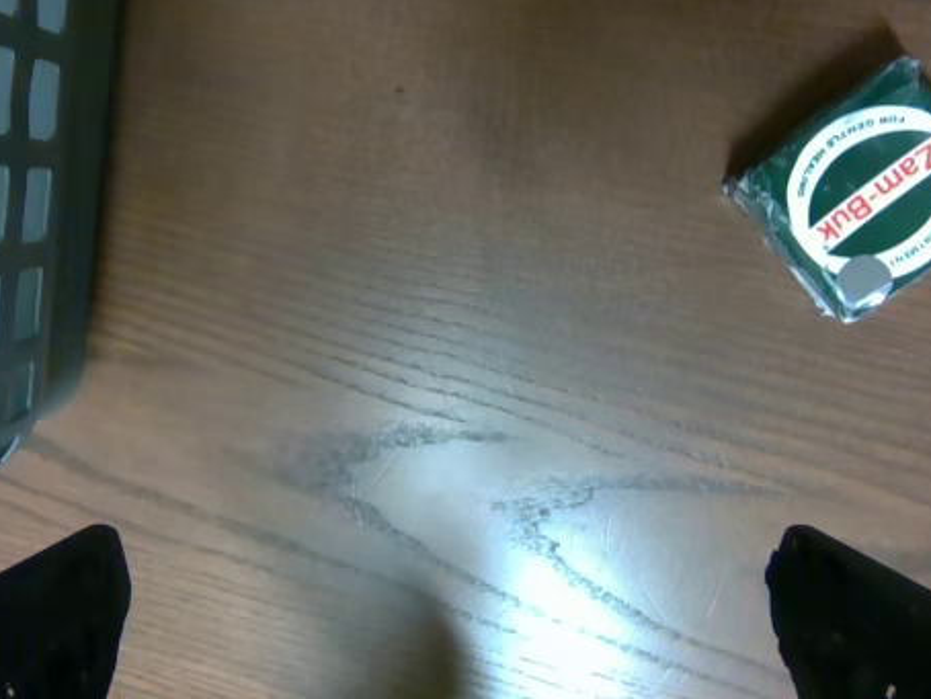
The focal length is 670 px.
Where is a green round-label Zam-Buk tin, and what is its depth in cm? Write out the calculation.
Pixel: (880, 189)
Edges: (819, 118), (928, 269)
Size in pixels = sqrt((928 - 819)^2 + (269 - 118)^2) = 186 px
Actual size ≈ 6.1 cm
Depth = focal length * actual size / size in pixels = 670 * 6.1 / 186 = 22.0 cm
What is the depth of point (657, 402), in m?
0.265
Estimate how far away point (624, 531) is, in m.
0.276
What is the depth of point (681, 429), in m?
0.265
